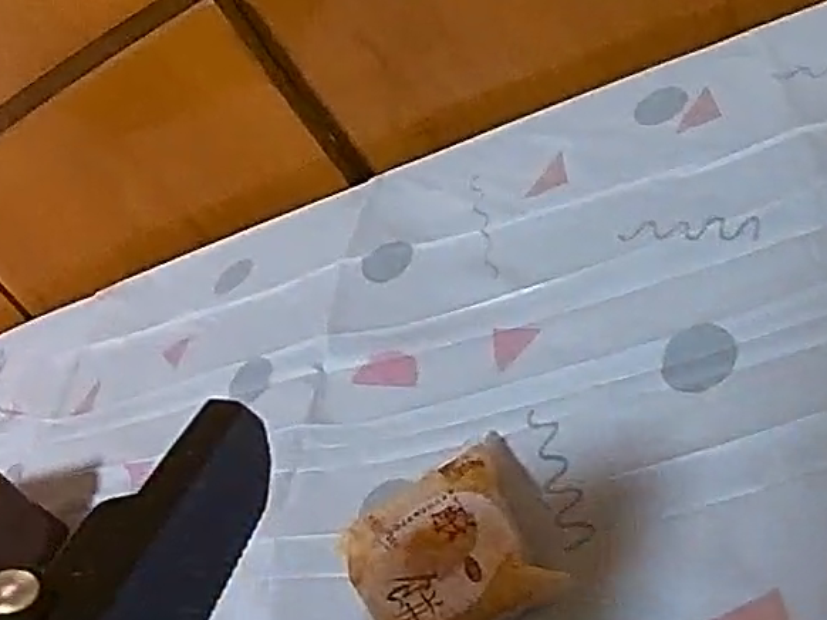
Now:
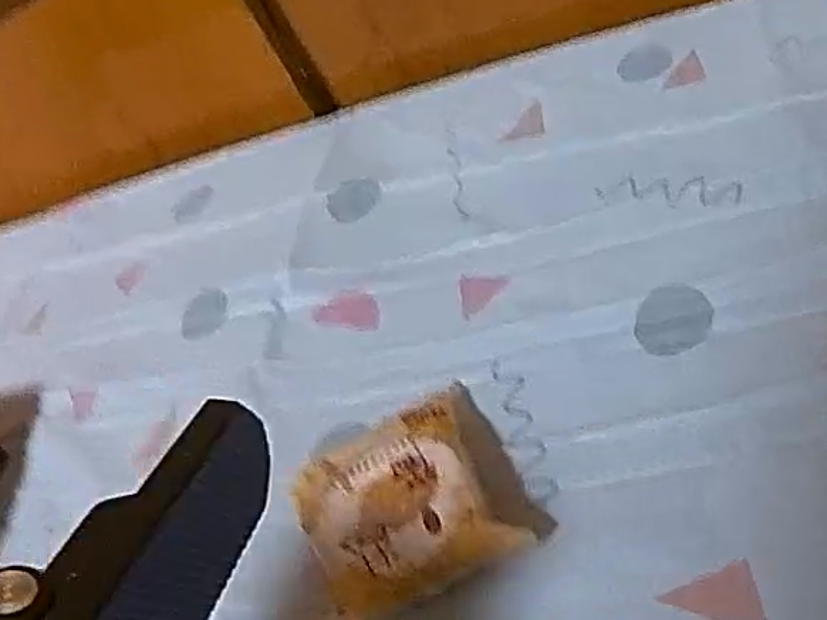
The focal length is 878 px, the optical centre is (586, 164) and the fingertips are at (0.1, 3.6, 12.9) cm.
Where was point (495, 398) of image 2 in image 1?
[531, 446]
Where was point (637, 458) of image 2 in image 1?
[670, 496]
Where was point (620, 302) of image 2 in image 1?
[647, 344]
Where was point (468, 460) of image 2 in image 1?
[505, 507]
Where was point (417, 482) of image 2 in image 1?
[457, 532]
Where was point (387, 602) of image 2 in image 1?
out of view
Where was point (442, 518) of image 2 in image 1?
[483, 565]
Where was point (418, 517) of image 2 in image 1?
[460, 565]
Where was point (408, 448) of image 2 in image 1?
[448, 500]
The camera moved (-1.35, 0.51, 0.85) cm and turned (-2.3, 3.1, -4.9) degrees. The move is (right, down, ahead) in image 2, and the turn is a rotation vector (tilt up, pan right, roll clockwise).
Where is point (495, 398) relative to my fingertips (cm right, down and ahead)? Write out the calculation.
Match in image 1: (531, 446)
Lens distortion: small
Without the rotation = (531, 446) rotated by (2.3, -3.1, 4.9) degrees = (462, 401)
Shift in x = 462 - 495 = -33 px
Pixels from centre = 462 - 586 = -124 px
Depth = (focal length · move right - pixels from centre · move ahead) / shift = (878 · (-1.35) - (-124) · 0.85) / (-33) = (-1185.3 - (-105.4)) / (-33) = -1079.9 / (-33) = 32.7 cm
Right of the camera ≈ -3.5 cm
Down from the camera ≈ 9.0 cm
From the fingertips = (right, down, depth) - fingertips = (-3.5, 9.0, 32.7) - (0.1, 3.6, 12.9) = (-3.6, 5.4, 19.8) cm
Between the fingers? no
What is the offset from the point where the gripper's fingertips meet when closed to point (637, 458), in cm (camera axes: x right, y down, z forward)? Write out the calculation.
Match in image 1: (670, 496)
Lens distortion: large, but it mostly cancels out here
Without the rotation = (670, 496) rotated by (2.3, -3.1, 4.9) degrees = (595, 459)
Shift in x = 595 - 637 = -42 px
Pixels from centre = 595 - 586 = 9 px
Depth = (focal length · move right - pixels from centre · move ahead) / shift = (878 · (-1.35) - 9 · 0.85) / (-42) = (-1185.3 - 7.65) / (-42) = -1192.95 / (-42) = 28.4 cm
Right of the camera ≈ 1.7 cm
Down from the camera ≈ 9.9 cm
From the fingertips = (right, down, depth) - fingertips = (1.7, 9.9, 28.4) - (0.1, 3.6, 12.9) = (1.6, 6.3, 15.5) cm
Between the fingers? no
